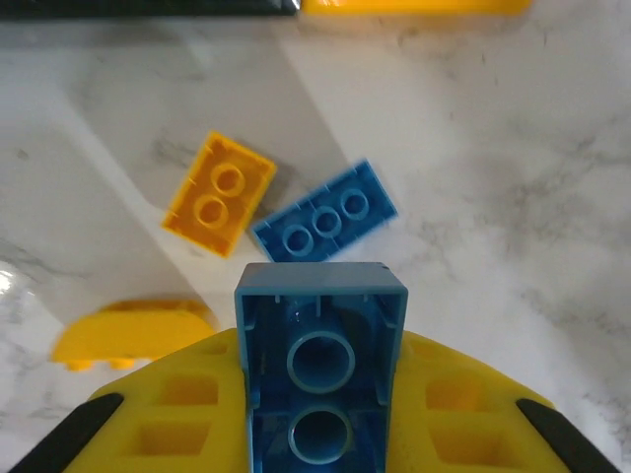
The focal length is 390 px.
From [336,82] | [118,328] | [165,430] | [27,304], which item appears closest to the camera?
[165,430]

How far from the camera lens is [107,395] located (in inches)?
2.49

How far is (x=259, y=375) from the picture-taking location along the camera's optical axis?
7.4cm

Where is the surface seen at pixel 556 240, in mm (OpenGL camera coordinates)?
(147, -4, -232)

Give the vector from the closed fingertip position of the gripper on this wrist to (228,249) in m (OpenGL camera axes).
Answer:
(-0.038, 0.023, -0.073)

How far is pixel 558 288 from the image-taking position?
232 millimetres

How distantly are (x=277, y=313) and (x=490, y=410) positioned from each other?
41 mm

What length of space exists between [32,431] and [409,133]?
0.233 meters

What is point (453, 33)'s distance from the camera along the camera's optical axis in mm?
219

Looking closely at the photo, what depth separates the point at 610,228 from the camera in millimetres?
241

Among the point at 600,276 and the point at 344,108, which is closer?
the point at 344,108

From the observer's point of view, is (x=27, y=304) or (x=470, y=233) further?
(x=470, y=233)

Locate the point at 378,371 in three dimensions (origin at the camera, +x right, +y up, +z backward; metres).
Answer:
(0.012, -0.026, -0.072)

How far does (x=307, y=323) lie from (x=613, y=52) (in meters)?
0.289

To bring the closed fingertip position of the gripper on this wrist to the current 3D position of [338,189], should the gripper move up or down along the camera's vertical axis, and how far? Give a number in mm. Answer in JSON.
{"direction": "up", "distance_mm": 51}

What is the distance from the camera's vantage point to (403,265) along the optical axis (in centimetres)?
21.0

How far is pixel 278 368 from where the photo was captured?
76mm

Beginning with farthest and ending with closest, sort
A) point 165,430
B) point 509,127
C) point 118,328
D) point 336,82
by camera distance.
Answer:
point 509,127 → point 336,82 → point 118,328 → point 165,430

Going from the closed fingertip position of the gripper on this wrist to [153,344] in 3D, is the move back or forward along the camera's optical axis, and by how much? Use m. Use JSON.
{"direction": "forward", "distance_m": 0.057}

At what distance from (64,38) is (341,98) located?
0.439ft

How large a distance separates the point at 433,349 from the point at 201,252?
13.4cm

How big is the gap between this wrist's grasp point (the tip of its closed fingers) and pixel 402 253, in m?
0.126

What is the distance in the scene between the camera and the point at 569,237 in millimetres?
234

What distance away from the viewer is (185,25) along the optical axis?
187 millimetres

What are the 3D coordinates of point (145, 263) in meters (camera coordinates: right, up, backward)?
(-0.080, -0.014, -0.182)

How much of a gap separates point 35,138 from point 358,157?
0.503 ft

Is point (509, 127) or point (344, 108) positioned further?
point (509, 127)
